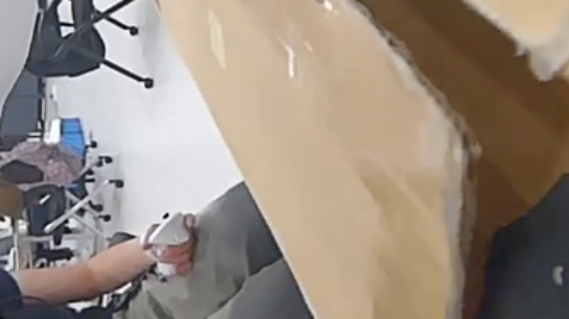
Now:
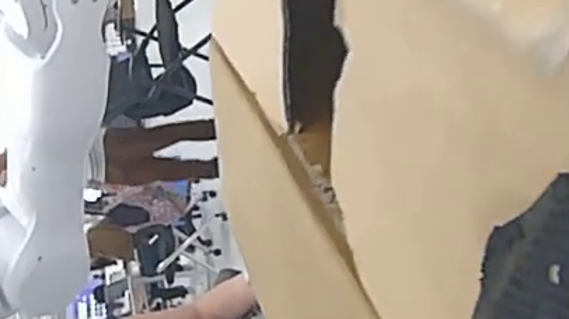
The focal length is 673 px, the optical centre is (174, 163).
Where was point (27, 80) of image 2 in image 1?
out of view
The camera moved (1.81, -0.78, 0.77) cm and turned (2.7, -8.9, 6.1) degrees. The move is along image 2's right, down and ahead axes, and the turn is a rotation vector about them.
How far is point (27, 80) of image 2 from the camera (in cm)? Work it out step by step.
Match in image 1: out of view, so can't triangulate
Depth by eye ≈ 57.4 cm
